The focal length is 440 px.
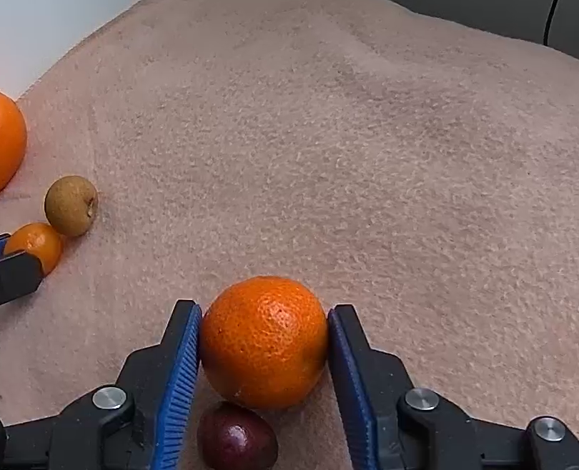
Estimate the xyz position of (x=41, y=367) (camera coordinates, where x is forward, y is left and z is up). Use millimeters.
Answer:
(147, 95, -54)

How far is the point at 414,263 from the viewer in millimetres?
138

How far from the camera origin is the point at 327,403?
0.123 meters

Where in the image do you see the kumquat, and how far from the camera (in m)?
[35,245], 0.165 m

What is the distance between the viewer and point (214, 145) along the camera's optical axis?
0.612 feet

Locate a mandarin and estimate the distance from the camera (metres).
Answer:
(262, 341), 0.104 metres

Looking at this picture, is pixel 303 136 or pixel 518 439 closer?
pixel 518 439

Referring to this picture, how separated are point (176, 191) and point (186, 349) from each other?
0.311 feet

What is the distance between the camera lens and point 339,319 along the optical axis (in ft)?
0.369

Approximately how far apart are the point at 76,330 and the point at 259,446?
8.9 cm

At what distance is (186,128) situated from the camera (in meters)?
0.198

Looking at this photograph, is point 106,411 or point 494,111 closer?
point 106,411

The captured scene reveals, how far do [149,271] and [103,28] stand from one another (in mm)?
214

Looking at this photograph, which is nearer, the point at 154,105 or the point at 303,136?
the point at 303,136

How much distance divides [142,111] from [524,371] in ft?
0.678

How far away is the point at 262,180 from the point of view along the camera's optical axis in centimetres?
17.0

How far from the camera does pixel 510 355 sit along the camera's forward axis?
0.376 ft

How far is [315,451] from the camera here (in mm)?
116

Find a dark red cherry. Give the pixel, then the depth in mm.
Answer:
(237, 439), 106 mm

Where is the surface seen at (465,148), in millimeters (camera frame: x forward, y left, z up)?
(154, -67, 32)
